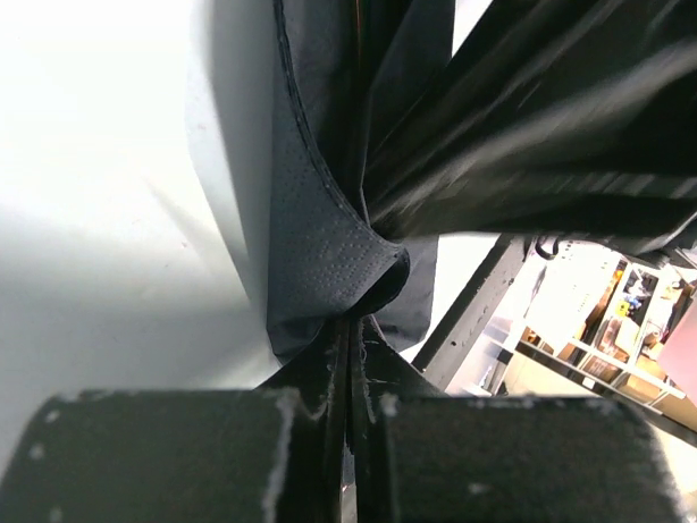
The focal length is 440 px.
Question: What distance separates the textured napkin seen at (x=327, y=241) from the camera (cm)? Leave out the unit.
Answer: 11.3

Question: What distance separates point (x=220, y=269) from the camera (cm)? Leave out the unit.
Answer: 10.3

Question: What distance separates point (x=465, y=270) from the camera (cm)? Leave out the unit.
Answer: 31.6

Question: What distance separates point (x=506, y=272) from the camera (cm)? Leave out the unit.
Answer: 44.7

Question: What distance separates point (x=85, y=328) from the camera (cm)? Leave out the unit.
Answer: 8.0

